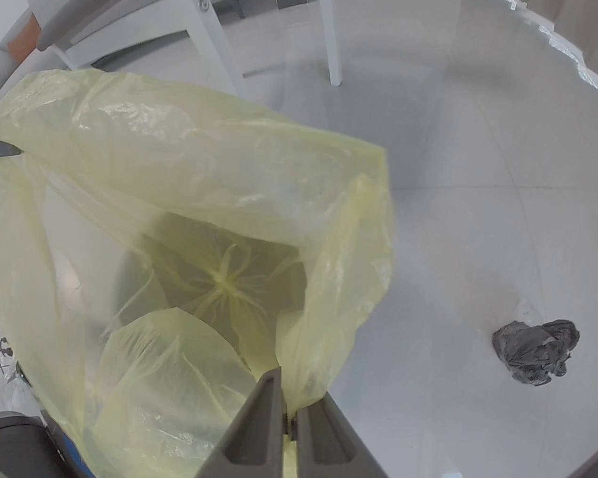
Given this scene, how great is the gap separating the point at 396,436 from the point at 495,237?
38.9 centimetres

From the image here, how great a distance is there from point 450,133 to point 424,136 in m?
0.064

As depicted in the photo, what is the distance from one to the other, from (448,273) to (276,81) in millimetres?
664

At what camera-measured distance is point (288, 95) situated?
611mm

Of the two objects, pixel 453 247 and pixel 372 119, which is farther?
pixel 372 119

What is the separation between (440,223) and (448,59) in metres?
0.569

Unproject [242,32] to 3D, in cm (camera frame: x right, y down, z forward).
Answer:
(-22.6, -87.0, 83.0)

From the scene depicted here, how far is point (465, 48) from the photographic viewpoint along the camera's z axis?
1.906 feet

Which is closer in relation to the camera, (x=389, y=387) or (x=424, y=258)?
(x=389, y=387)

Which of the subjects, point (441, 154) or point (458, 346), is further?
point (441, 154)

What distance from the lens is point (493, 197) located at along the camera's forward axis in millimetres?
409

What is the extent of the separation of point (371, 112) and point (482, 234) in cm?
36.5

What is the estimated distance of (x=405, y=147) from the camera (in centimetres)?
48.5

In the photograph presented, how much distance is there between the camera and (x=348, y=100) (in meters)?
0.564

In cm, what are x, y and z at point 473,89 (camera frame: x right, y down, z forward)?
(46.9, -40.0, 51.3)

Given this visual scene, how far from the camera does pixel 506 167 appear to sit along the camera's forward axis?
1.392 ft

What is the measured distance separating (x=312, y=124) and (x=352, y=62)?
283 millimetres

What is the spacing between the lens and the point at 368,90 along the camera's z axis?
0.566m

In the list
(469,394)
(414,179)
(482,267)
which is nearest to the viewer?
(469,394)

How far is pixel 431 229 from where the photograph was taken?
1.360 feet

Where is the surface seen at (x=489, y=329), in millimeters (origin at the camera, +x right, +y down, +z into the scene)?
(323, 150, 336)

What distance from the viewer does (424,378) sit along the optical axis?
0.337 meters

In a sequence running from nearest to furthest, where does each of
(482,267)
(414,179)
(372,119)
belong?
1. (482,267)
2. (414,179)
3. (372,119)
